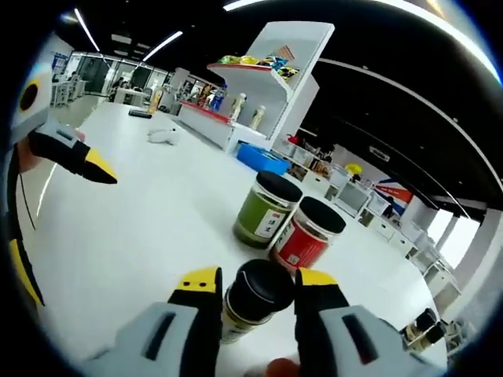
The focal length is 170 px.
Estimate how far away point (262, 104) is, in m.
1.067
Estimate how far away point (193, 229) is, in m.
0.256
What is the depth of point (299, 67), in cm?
93.2
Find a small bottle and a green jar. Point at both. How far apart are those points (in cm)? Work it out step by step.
Small bottle: at (261, 290), depth: about 8.1 cm
Green jar: at (273, 196), depth: about 25.3 cm
Gap in the image plane: about 5.0 cm
Depth gap = 25.3 - 8.1 = 17.2 cm
Total distance = sqrt(gap in the image plane^2 + depth gap^2) = sqrt(5.0^2 + 17.2^2) = 17.9 cm
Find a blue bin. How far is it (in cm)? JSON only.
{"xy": [259, 159], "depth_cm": 78.8}
